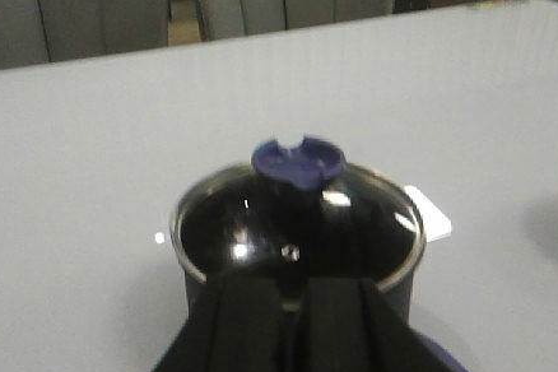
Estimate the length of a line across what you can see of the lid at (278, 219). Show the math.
Actual span ≈ 16.7 cm
Edge pixels: (171, 228), (416, 208)
Span in the image = sqrt((416 - 171)^2 + (228 - 208)^2) = 246 px
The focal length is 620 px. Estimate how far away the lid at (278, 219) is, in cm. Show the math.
Depth = focal length * actual span / span in the image = 620 * 16.7 / 246 = 42.1 cm
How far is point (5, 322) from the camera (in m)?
0.47
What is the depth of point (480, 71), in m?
0.88
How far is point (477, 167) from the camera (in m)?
0.66
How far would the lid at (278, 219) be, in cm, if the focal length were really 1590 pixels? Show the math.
Depth = focal length * actual span / span in the image = 1590 * 16.7 / 246 = 107.9 cm
